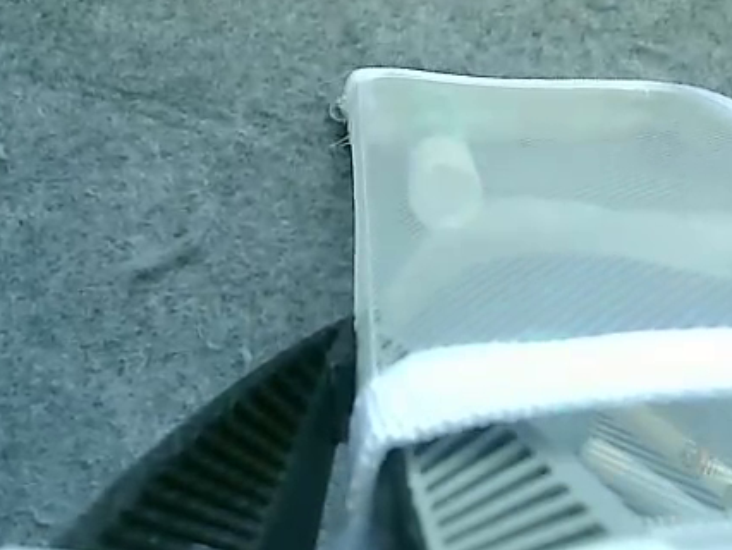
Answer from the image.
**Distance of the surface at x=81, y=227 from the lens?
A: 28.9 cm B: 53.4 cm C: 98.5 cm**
A

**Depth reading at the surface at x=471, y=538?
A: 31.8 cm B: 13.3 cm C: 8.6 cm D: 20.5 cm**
C

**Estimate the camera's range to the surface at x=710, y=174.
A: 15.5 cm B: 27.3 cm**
B

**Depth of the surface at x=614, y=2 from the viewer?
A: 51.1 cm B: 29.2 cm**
B

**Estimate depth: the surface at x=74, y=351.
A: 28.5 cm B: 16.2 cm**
A

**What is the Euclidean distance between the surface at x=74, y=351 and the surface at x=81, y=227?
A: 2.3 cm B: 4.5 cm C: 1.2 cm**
B

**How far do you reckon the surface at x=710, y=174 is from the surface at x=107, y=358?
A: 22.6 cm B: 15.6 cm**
A

